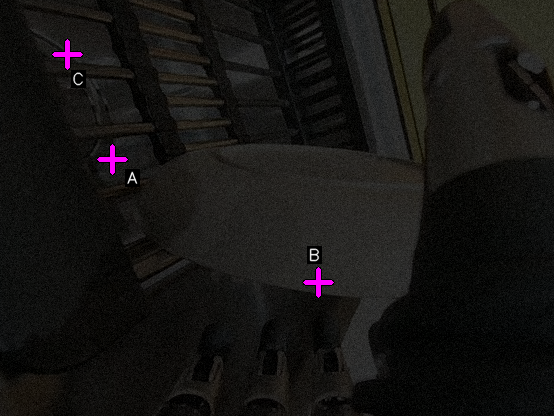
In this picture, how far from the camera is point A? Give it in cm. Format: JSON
{"result_cm": 20.3}
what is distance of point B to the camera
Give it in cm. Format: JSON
{"result_cm": 9.5}
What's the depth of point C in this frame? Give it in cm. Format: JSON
{"result_cm": 19.5}
